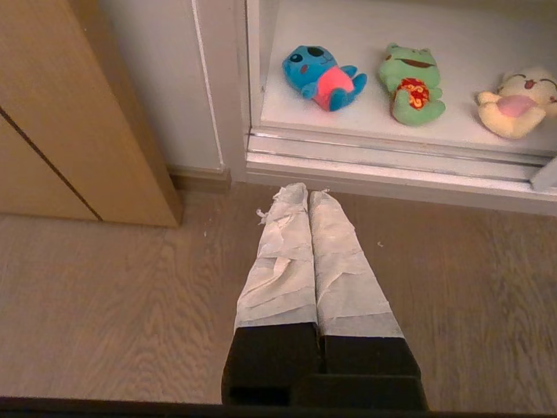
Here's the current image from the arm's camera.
**Question:** What's the camera depth reading for the wood floor @ (71, 313)? Measure in inches. Digits only.
**Answer:** 27.9

**Question:** What's the camera depth reading for point (329, 98)? Measure in inches. Digits only.
**Answer:** 30.8

**Question:** What's the camera depth reading for point (221, 68)? Measure in inches. Digits only.
**Answer:** 21.3

**Question:** What's the camera depth reading for point (241, 208)? Measure in inches. Digits only.
**Answer:** 32.5

